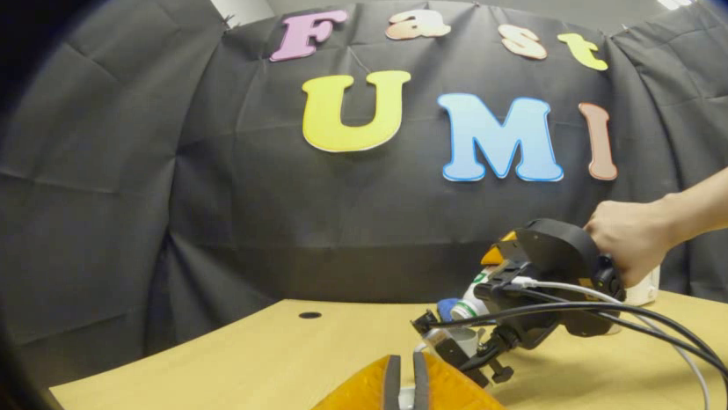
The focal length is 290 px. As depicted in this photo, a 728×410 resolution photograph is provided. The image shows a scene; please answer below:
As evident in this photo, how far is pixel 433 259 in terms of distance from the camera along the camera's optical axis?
2.427 feet

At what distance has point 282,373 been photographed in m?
0.35

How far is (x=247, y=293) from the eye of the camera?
32.14 inches

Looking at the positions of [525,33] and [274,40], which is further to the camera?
[274,40]

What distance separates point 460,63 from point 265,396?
1.05m

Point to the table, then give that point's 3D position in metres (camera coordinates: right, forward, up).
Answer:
[207, 386], at (-0.239, 0.275, -0.275)

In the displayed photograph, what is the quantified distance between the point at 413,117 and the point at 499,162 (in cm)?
28.5

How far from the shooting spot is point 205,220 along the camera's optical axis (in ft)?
2.60

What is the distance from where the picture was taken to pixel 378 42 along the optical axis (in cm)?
85.2

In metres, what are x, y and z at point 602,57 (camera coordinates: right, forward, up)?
(0.922, 0.685, 0.753)

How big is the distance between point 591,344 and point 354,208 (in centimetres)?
67.3

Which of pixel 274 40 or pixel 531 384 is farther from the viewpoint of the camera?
pixel 274 40

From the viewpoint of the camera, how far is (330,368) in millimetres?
371

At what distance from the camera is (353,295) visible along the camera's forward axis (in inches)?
31.02

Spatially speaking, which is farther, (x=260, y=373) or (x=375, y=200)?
(x=375, y=200)

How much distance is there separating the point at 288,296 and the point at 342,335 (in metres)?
0.36

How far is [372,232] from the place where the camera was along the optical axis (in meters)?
0.77

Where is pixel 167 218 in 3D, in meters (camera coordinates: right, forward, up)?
(-0.652, 0.768, -0.027)
